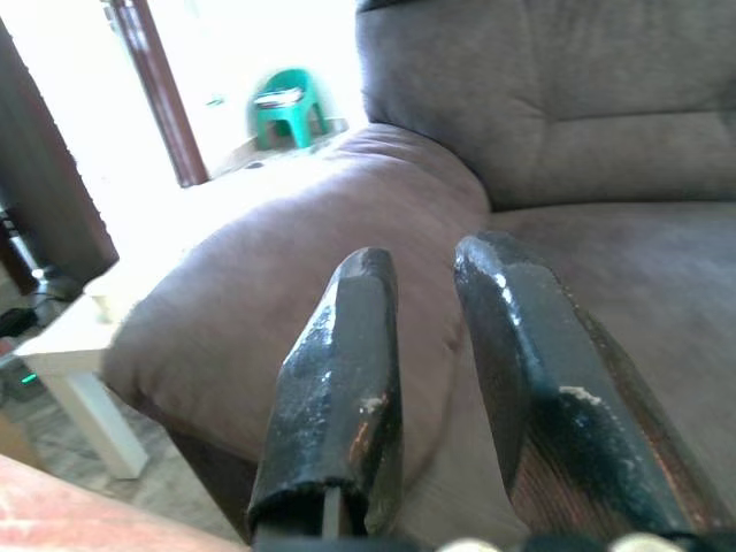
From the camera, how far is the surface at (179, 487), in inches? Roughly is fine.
About 35 inches.
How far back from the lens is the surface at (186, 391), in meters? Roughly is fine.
It's roughly 0.32 meters from the lens.
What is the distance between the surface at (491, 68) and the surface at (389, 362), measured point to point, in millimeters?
My estimate is 705 millimeters.
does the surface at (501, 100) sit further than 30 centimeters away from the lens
Yes
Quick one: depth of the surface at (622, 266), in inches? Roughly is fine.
Somewhere near 20 inches.
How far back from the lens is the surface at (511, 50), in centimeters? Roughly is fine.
About 66 centimeters from the camera.
